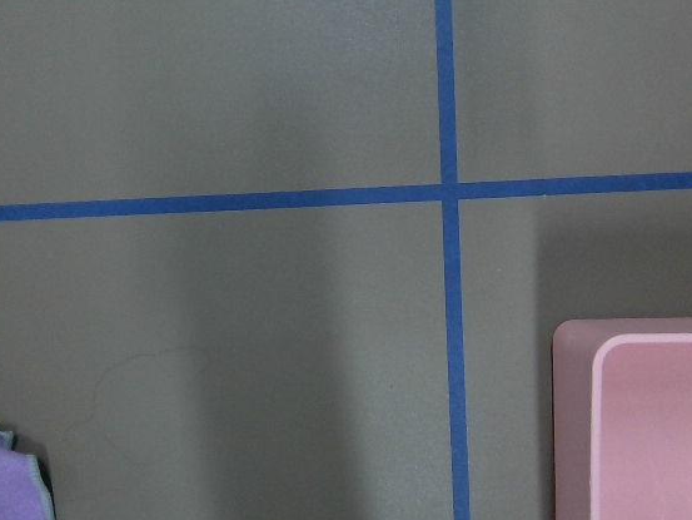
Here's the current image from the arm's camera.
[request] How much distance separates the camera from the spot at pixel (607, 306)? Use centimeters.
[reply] 34.2 cm.
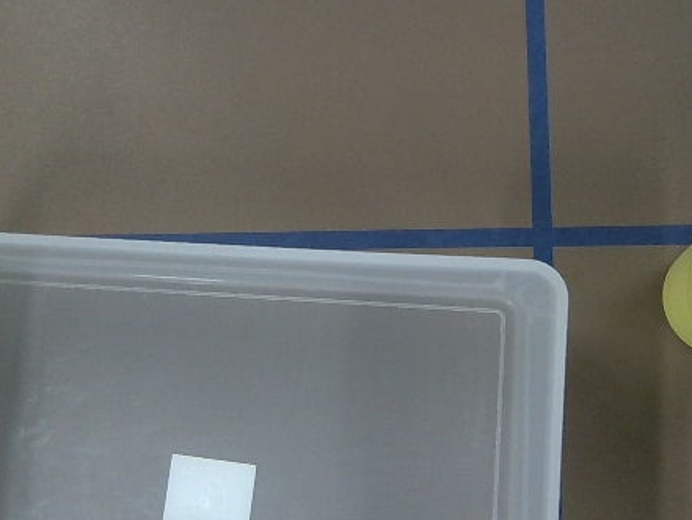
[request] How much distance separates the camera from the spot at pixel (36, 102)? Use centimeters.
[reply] 38.5 cm.
